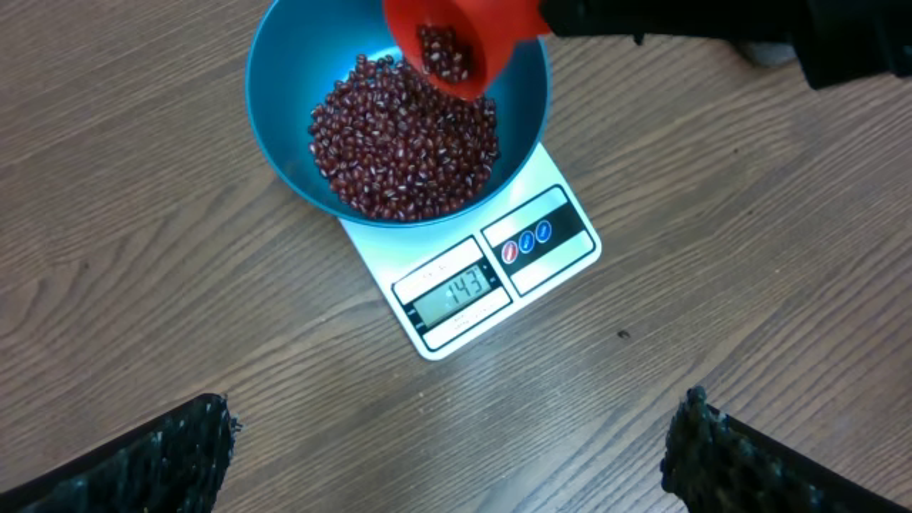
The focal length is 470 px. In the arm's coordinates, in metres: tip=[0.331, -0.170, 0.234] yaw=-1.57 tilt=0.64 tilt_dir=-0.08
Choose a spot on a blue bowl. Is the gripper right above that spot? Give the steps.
Blue bowl: pixel (315, 33)
Where the gripper would land: (437, 366)
Gap right in the picture ≈ -0.081 m
Gap up in the picture ≈ 0.206 m
Picture right, in the arm's axes = (cos(yaw), sin(yaw)) = (cos(-1.57), sin(-1.57)) = (0.001, -1.000)
Picture up, in the arm's axes = (-sin(yaw), cos(yaw)) = (1.000, 0.001)
Move = gap right · picture right + gap up · picture up = -0.081 · (0.001, -1.000) + 0.206 · (1.000, 0.001) = (0.206, 0.081) m
Goal = tip + move = (0.331, -0.170) + (0.206, 0.081) = (0.537, -0.089) m
Distance to move = √(0.206² + 0.081²) = 0.221 m
Lined up (within 0.02 m)? 0.221 ≥ 0.02, so no
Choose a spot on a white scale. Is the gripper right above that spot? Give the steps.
White scale: pixel (463, 270)
Where the gripper would land: (437, 366)
Gap right in the picture ≈ 0.016 m
Gap up in the picture ≈ 0.066 m
Picture right, in the arm's axes = (cos(yaw), sin(yaw)) = (cos(-1.57), sin(-1.57)) = (0.001, -1.000)
Picture up, in the arm's axes = (-sin(yaw), cos(yaw)) = (1.000, 0.001)
Move = gap right · picture right + gap up · picture up = 0.016 · (0.001, -1.000) + 0.066 · (1.000, 0.001) = (0.066, -0.016) m
Goal = tip + move = (0.331, -0.170) + (0.066, -0.016) = (0.397, -0.186) m
Distance to move = √(0.066² + (-0.016)²) = 0.068 m
Lined up (within 0.02 m)? 0.068 ≥ 0.02, so no
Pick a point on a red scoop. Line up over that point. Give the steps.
Red scoop: pixel (492, 23)
Where the gripper would land: (437, 366)
Gap right in the picture ≈ 0.017 m
Gap up in the picture ≈ 0.145 m
Picture right, in the arm's axes = (cos(yaw), sin(yaw)) = (cos(-1.57), sin(-1.57)) = (0.001, -1.000)
Picture up, in the arm's axes = (-sin(yaw), cos(yaw)) = (1.000, 0.001)
Move = gap right · picture right + gap up · picture up = 0.017 · (0.001, -1.000) + 0.145 · (1.000, 0.001) = (0.145, -0.017) m
Goal = tip + move = (0.331, -0.170) + (0.145, -0.017) = (0.476, -0.187) m
Distance to move = √(0.145² + (-0.017)²) = 0.146 m
Lined up already (within 0.02 m)? 0.146 ≥ 0.02, so no
